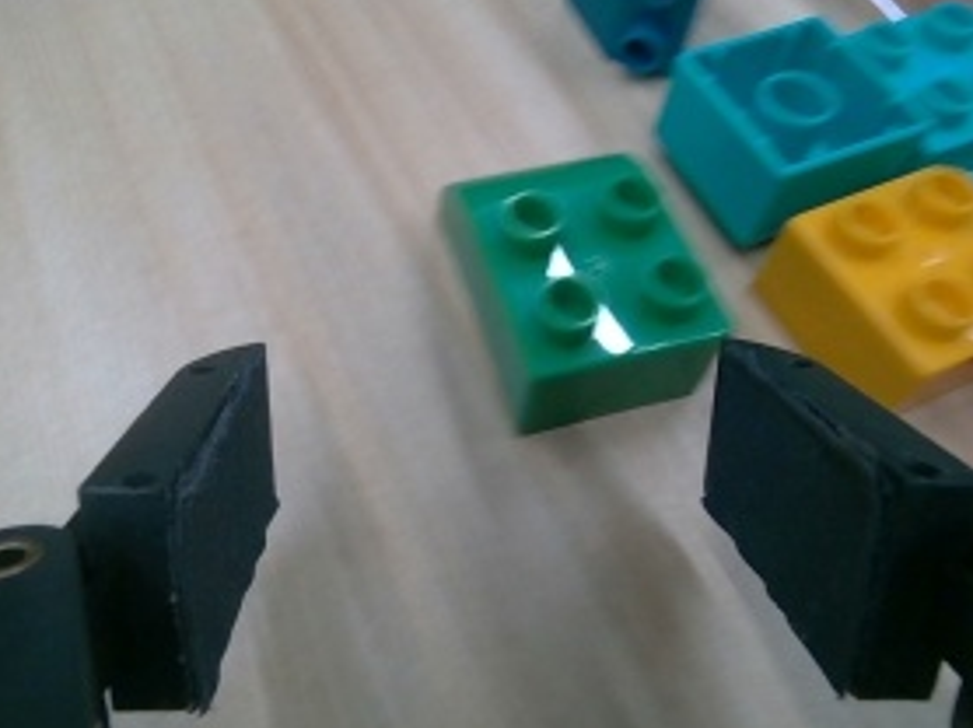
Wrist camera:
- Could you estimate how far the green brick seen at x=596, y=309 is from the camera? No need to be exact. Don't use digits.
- four inches
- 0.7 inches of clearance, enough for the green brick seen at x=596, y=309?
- nope
